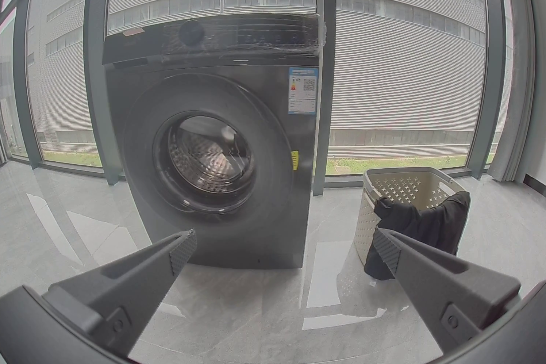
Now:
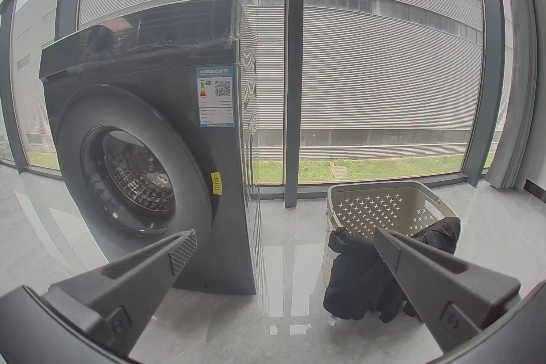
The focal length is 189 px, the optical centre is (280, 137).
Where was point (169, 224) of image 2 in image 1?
[238, 204]
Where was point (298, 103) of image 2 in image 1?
[329, 100]
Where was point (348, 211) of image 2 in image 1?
[380, 190]
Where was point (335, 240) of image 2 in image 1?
[380, 205]
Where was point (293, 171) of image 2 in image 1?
[322, 162]
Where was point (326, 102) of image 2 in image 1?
[349, 101]
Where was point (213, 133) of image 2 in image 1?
[297, 119]
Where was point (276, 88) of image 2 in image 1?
hidden
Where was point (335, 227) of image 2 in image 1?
[377, 197]
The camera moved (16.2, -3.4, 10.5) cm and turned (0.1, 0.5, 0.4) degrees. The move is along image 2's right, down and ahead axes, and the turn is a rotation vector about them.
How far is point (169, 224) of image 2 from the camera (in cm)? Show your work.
In image 1: (238, 204)
Lens distortion: too large to triangulate
Estimated depth: about 41.2 cm
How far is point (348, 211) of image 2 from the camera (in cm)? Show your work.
In image 1: (380, 190)
Lens distortion: too large to triangulate
Estimated depth: about 62.7 cm
